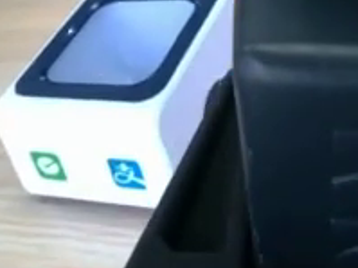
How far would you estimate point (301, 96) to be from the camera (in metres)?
0.055

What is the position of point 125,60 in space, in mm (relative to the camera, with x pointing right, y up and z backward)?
(-25, 37, -306)

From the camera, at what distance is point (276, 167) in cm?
6.3

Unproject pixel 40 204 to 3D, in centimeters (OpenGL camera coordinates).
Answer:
(-6.9, -3.6, -33.7)

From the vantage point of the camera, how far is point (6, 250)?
320mm

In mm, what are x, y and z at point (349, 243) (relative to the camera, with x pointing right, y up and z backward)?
(21, -13, -69)

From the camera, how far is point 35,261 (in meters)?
0.307

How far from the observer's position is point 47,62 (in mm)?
324

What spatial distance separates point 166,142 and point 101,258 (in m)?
0.065

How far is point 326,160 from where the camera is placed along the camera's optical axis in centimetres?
6.1

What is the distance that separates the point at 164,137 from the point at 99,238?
67 millimetres

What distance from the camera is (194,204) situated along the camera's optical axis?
0.296 feet

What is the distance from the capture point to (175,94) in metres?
0.275

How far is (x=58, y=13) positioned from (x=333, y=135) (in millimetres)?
489

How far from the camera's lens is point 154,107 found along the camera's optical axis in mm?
267
